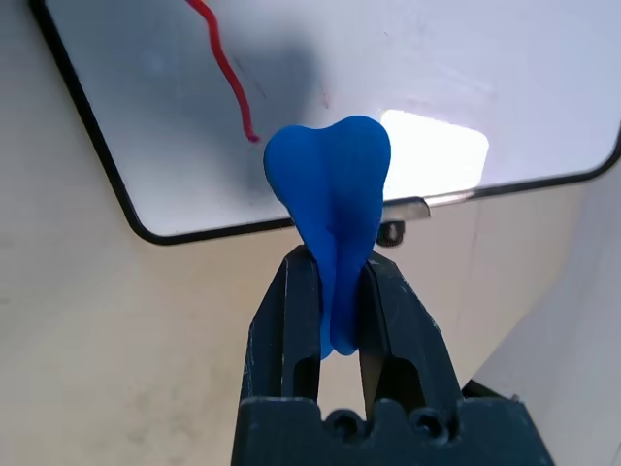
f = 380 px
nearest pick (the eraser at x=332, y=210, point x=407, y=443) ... point x=407, y=443
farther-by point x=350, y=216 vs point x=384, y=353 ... 1 inch
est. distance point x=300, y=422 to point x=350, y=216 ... 2 inches
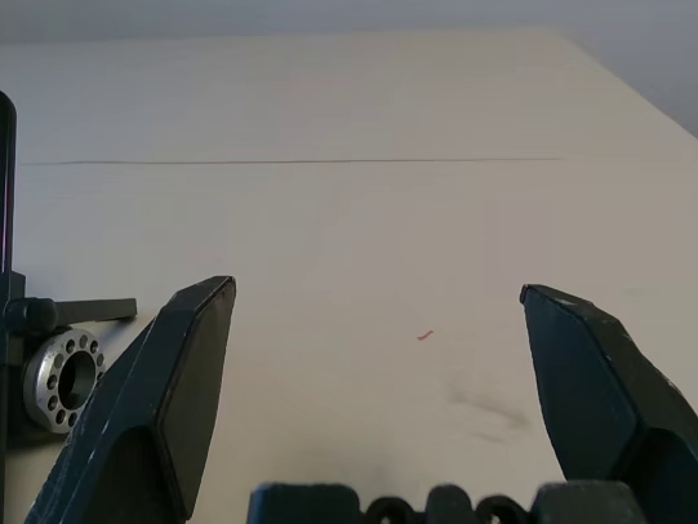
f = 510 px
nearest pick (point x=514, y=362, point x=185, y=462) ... point x=185, y=462
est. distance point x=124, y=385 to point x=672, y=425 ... 3 inches
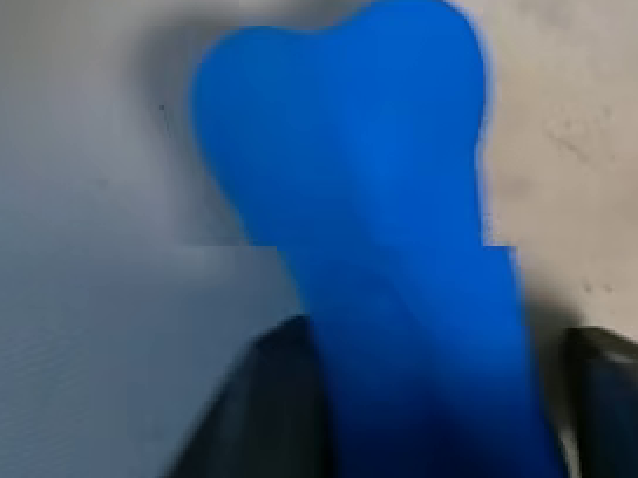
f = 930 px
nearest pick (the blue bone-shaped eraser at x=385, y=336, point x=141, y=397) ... the blue bone-shaped eraser at x=385, y=336
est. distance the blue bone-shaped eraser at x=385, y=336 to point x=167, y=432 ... 2 inches
